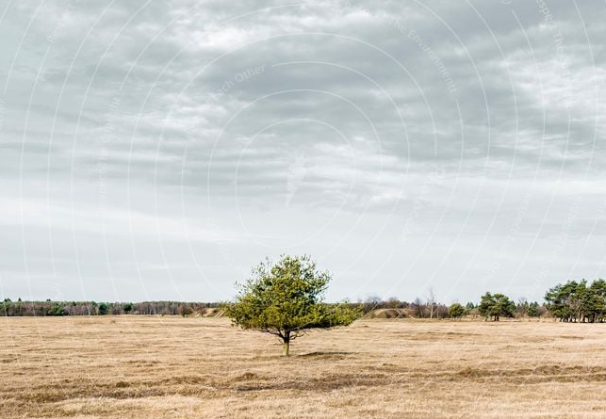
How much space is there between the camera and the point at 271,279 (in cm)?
5831

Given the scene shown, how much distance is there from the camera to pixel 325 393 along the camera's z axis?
34476 mm

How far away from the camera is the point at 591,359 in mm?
53924

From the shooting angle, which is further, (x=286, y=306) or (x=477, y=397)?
(x=286, y=306)

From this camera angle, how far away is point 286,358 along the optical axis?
54.4m

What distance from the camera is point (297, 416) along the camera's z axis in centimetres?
2787

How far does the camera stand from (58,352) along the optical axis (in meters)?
59.4

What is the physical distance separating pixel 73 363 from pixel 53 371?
619cm

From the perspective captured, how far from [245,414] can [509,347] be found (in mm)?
45695

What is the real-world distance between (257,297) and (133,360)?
12.2m

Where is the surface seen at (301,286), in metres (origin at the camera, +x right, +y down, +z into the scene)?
(-0.18, 7.14, 56.98)

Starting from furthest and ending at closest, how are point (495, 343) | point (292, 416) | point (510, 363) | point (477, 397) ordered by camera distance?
point (495, 343) → point (510, 363) → point (477, 397) → point (292, 416)

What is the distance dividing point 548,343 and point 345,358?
3171 cm

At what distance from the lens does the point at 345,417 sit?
1099 inches

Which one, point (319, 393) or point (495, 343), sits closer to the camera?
point (319, 393)

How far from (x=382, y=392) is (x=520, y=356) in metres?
26.6

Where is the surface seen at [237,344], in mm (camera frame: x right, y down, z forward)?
(-7734, 15823, 72483)

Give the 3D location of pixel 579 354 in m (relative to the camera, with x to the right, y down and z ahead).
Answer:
(25.93, 13.66, 58.53)

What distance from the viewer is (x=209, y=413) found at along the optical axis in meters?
28.7

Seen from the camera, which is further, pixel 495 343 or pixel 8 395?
pixel 495 343

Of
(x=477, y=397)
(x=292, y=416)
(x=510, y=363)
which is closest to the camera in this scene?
(x=292, y=416)

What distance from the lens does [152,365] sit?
1888 inches

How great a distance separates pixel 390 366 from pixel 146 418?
24079 millimetres
